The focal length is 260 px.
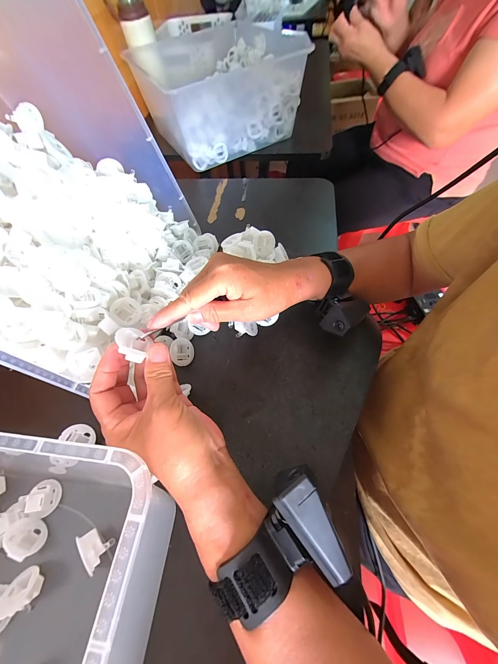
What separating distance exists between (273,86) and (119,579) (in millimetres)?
733

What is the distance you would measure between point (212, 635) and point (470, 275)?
0.402 metres

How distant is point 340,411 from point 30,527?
319 mm

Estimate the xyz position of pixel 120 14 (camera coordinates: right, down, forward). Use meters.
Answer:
(-0.262, -0.650, 0.531)

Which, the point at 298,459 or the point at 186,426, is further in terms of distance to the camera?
the point at 298,459

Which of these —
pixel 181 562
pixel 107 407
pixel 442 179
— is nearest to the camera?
pixel 107 407

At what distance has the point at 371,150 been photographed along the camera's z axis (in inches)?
31.68

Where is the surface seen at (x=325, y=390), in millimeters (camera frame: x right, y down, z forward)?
(86, 65, 288)

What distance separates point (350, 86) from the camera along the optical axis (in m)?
1.079

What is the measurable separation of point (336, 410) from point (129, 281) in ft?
0.929

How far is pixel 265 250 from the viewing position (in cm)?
36.8

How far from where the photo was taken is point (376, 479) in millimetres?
305

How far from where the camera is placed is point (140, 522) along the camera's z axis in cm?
12.9

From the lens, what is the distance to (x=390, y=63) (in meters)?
0.681

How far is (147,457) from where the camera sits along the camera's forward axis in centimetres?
18.8

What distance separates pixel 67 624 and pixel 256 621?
19.8cm

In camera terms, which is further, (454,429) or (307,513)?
(454,429)

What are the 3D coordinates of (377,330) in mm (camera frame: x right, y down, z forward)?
(164, -2, 333)

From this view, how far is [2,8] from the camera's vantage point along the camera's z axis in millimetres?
239

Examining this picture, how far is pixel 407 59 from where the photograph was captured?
59.3cm

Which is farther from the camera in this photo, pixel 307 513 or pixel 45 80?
pixel 45 80

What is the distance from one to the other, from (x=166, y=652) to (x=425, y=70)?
106.3cm

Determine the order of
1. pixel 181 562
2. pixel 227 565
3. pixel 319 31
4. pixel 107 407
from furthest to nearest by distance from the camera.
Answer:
pixel 319 31 → pixel 181 562 → pixel 107 407 → pixel 227 565
